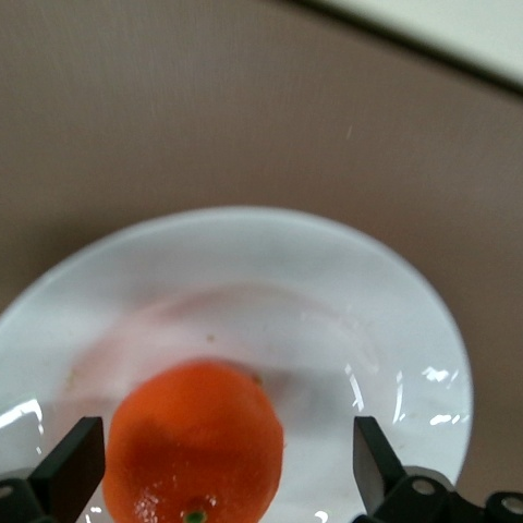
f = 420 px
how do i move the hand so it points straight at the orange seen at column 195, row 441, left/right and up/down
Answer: left 1.2 centimetres, then down 0.2 centimetres
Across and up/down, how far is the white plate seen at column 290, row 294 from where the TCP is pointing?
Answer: right 2.6 centimetres, then up 4.7 centimetres
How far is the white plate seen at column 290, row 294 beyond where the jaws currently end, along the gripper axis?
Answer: 3.1 centimetres
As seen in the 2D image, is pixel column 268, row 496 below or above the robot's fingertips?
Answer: below
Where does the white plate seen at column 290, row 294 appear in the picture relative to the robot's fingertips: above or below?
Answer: above
